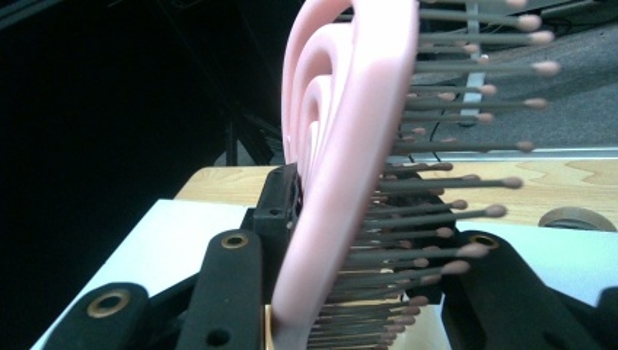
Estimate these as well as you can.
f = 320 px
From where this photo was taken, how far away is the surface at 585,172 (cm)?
29.3 cm
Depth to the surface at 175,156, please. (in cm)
133.6 cm
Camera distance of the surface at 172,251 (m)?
0.420 m
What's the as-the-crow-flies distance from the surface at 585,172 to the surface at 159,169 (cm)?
130.1 cm
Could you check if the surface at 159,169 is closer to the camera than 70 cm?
No
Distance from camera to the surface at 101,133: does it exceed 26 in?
Yes
